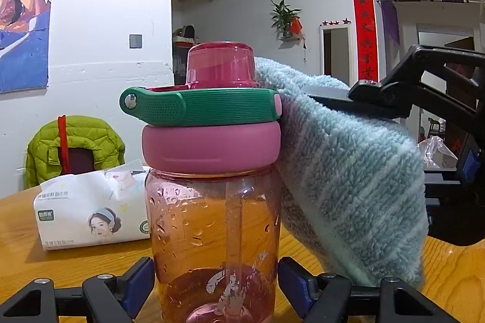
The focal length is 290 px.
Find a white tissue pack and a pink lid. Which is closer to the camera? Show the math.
White tissue pack: at (100, 206), depth ≈ 32.4 cm
Pink lid: at (237, 148), depth ≈ 9.5 cm
Compare the depths: 9.5 < 32.4
Closer: pink lid
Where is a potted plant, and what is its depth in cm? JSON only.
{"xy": [283, 15], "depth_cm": 257.7}
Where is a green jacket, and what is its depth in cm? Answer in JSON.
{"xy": [92, 133], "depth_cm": 132.8}
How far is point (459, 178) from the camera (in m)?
0.130
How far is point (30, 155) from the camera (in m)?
1.184
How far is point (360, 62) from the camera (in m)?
2.291
